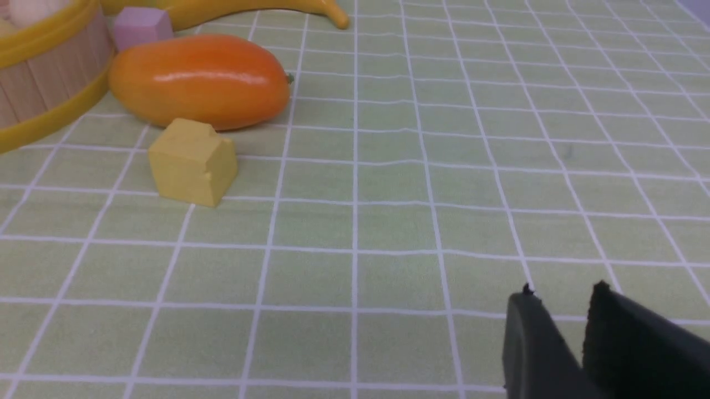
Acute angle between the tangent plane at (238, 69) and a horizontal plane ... 37 degrees
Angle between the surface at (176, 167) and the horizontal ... 87 degrees
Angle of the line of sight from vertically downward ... 47 degrees
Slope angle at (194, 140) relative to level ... 1 degree
